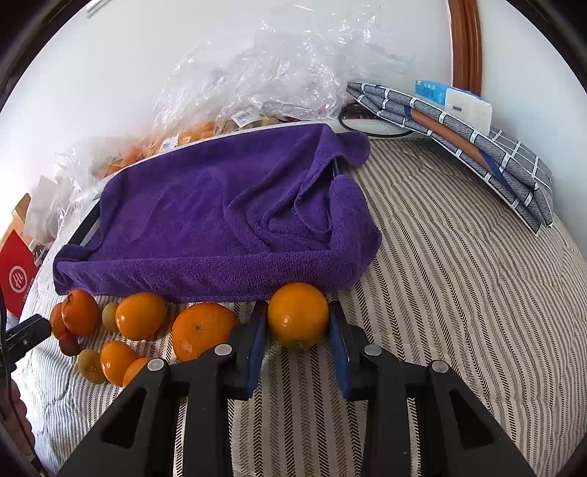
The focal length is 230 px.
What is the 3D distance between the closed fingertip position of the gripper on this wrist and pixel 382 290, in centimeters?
5.4

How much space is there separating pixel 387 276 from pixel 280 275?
7.2 centimetres

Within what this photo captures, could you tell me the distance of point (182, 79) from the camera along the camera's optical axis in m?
0.313

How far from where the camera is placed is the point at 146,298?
0.126 meters

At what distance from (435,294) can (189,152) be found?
1.069 feet

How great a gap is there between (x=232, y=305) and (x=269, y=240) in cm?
5.3

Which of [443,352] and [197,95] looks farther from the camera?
[197,95]

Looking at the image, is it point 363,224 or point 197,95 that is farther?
point 197,95

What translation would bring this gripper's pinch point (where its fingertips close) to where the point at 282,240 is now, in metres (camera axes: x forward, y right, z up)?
(0.029, -0.011, 0.043)

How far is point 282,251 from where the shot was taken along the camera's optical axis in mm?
154

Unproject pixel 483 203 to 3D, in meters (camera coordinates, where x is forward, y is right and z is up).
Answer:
(0.172, 0.195, 0.048)

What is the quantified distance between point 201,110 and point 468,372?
0.507 metres

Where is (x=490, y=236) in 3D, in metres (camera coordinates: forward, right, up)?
(0.147, 0.173, 0.012)

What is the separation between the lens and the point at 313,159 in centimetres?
22.1

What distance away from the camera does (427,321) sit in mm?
114

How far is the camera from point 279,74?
0.288 m

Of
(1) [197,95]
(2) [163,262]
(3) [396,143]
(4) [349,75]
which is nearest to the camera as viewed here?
(2) [163,262]

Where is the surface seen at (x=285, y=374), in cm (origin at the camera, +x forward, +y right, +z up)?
(10.9, -0.6, -6.7)

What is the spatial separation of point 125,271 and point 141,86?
47.0 centimetres

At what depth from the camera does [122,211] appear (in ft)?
0.819

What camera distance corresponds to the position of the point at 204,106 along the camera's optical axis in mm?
341

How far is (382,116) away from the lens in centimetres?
25.5

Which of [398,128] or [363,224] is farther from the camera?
[398,128]

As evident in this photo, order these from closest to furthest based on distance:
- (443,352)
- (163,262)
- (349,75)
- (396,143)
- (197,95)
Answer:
(443,352)
(163,262)
(349,75)
(396,143)
(197,95)

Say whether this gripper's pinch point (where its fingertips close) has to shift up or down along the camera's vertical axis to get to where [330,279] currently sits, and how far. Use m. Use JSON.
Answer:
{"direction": "up", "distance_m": 0.020}

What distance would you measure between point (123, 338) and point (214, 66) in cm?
45.6

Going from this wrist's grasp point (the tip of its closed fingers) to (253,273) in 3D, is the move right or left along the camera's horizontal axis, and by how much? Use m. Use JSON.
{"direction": "left", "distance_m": 0.024}
